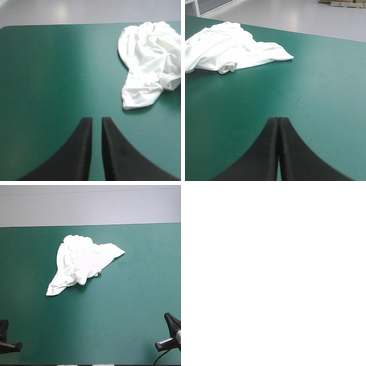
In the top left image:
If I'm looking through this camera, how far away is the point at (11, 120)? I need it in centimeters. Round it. The depth is 36 centimeters.
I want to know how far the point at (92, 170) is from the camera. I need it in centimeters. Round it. Maybe 28 centimeters.
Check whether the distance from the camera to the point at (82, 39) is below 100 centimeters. Yes
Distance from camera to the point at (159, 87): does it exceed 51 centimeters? No
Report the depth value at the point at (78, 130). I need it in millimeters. The camera is 98 millimeters from the point at (78, 130).
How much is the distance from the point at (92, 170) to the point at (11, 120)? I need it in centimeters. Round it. It's about 18 centimeters.
